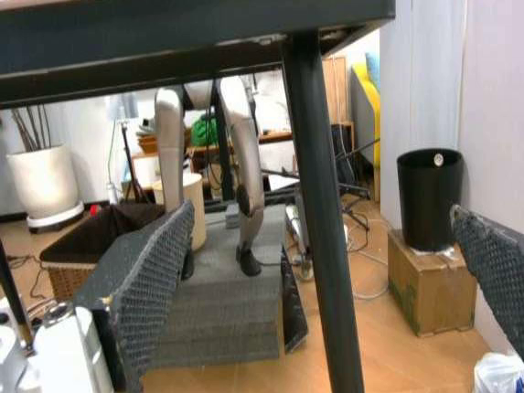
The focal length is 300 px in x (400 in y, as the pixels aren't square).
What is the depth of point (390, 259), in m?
1.207
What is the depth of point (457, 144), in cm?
103.9
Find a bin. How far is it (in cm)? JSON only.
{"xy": [430, 172], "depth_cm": 96.1}
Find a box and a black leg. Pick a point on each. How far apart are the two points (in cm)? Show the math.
Box: at (433, 286), depth ~ 96.9 cm
Black leg: at (302, 56), depth ~ 31.8 cm
Offset across the image ~ 56.4 cm
Depth offset = 96.9 - 31.8 = 65.1 cm
Distance = sqrt(offset across the image**2 + depth offset**2) = sqrt(56.4**2 + 65.1**2) = 86.1 cm
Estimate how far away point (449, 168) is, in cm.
94.9
